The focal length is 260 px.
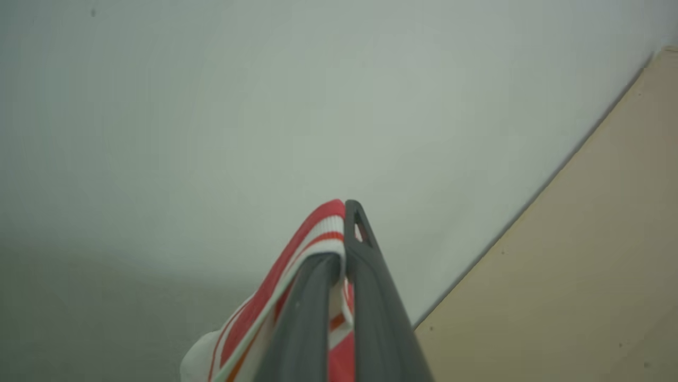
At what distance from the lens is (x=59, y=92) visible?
0.973ft

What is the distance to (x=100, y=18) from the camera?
0.28m

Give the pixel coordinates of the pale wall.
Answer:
(212,106)
